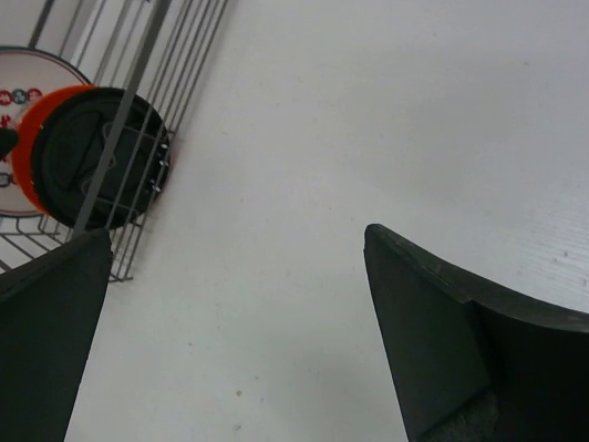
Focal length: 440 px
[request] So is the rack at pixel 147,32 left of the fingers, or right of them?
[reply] That's left.
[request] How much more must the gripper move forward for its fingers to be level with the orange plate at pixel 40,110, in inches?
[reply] Approximately 10.0 in.
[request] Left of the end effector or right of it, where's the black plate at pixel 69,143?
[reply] Hmm, left.
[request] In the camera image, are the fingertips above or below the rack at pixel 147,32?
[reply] The fingertips appear below the rack at pixel 147,32 in the camera image.
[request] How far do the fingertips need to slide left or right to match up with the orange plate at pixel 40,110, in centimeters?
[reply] 20.7 cm to the left.
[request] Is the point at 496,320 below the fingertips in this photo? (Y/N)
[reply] Y.
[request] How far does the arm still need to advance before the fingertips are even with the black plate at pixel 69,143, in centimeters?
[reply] The black plate at pixel 69,143: 22.9 cm.
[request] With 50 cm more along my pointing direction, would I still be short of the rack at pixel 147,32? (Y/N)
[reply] N
